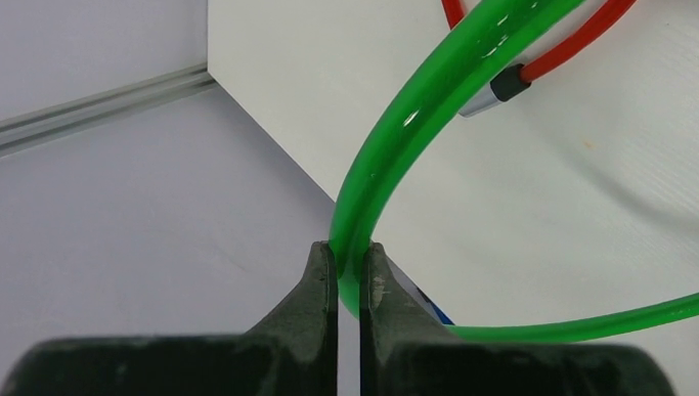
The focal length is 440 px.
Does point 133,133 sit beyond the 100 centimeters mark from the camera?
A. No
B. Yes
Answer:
A
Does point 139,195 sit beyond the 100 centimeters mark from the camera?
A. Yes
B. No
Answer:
B
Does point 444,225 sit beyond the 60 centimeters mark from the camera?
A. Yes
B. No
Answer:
B
